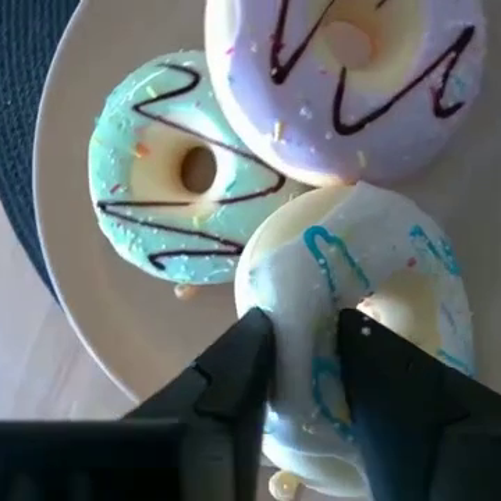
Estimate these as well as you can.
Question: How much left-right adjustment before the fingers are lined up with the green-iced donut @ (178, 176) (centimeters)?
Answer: left by 4

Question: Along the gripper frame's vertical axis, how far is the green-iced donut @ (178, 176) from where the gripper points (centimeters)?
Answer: up by 3

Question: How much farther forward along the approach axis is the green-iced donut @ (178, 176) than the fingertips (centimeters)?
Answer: 5

